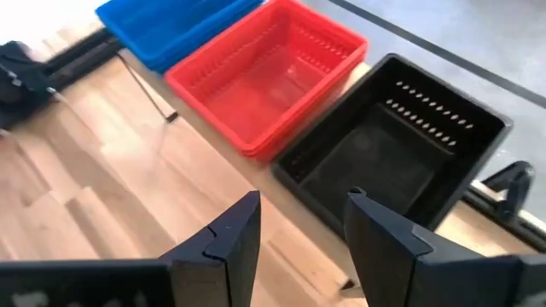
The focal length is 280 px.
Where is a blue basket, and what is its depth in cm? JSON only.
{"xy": [162, 28], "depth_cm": 37.2}
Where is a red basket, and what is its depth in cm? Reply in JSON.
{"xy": [254, 80], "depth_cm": 30.8}
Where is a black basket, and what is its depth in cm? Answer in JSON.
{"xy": [404, 141], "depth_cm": 26.5}
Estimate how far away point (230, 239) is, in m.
0.07
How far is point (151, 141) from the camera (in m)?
0.47
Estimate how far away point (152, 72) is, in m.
0.34
